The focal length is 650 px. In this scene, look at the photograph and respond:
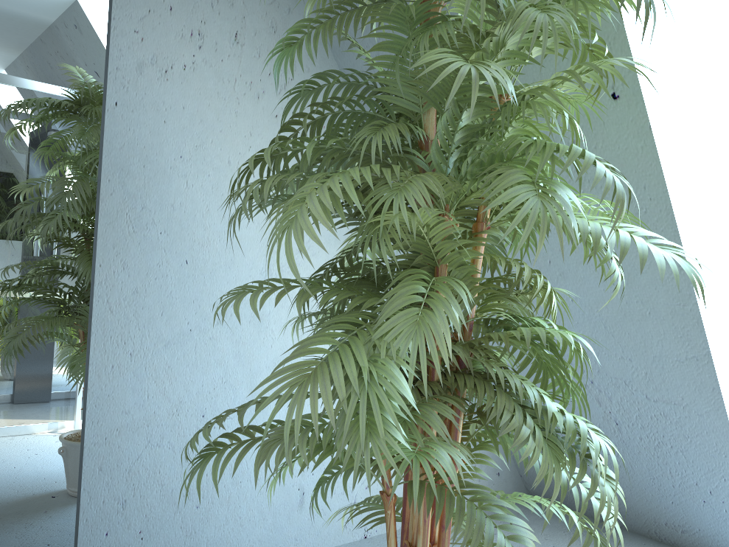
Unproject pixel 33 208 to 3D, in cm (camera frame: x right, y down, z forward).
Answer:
(-94, -19, 185)

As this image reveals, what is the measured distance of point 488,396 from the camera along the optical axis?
1226 millimetres

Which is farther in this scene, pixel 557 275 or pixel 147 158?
pixel 557 275

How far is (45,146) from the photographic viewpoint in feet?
6.12

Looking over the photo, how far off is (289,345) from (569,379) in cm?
127

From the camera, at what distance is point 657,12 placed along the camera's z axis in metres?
1.80

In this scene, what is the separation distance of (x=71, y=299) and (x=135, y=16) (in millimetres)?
884

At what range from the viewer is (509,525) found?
3.89ft

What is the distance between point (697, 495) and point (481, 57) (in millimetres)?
2090

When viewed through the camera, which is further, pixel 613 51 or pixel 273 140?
pixel 613 51

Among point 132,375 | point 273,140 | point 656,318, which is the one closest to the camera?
point 273,140

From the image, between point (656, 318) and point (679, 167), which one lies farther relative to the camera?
point (656, 318)

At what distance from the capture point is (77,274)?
193cm

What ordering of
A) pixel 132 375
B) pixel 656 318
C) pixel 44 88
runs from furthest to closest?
1. pixel 656 318
2. pixel 132 375
3. pixel 44 88

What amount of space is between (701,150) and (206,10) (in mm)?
1628

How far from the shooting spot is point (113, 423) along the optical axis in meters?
2.00

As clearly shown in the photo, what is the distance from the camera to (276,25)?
91.4 inches

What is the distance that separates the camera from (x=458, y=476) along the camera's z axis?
55.7 inches

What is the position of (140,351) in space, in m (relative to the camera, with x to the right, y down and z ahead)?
(-0.70, 0.24, 2.04)

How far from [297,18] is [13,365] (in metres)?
1.50

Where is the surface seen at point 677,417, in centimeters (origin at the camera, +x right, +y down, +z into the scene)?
(112, 52, 236)

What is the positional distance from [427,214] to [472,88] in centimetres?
25

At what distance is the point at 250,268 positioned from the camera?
2288 millimetres
